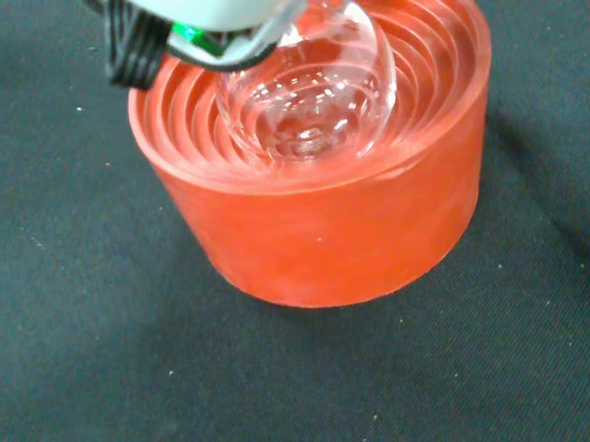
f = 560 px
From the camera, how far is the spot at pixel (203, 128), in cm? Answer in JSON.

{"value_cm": 16.0}

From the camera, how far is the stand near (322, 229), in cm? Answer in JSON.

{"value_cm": 13.0}

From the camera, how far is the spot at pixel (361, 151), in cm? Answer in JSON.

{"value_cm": 15.0}

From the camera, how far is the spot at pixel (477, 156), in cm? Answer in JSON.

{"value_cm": 14.9}

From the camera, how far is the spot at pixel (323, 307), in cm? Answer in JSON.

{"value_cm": 15.7}

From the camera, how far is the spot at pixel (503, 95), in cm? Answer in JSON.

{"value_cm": 19.7}

